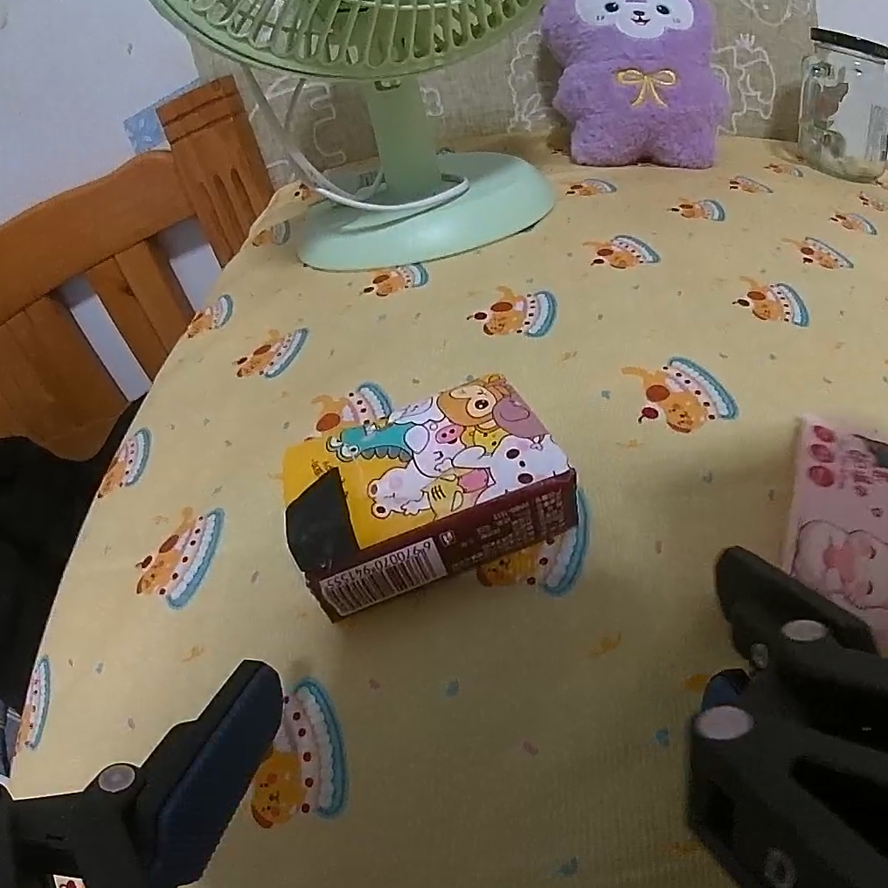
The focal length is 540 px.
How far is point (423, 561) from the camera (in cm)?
13.4
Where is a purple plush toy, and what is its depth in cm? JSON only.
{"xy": [641, 111], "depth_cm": 30.5}
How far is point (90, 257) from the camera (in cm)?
41.0
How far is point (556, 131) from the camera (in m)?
0.40
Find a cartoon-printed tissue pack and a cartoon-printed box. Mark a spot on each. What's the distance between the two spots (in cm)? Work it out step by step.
Cartoon-printed tissue pack: pixel (849, 541), depth ≈ 12.3 cm
Cartoon-printed box: pixel (398, 502), depth ≈ 13.4 cm
Gap across the image ≈ 12.1 cm
Depth gap = 13.4 − 12.3 = 1.1 cm
Total distance = √(gap across the image² + depth gap²) = √(12.1² + 1.1²) = 12.1 cm
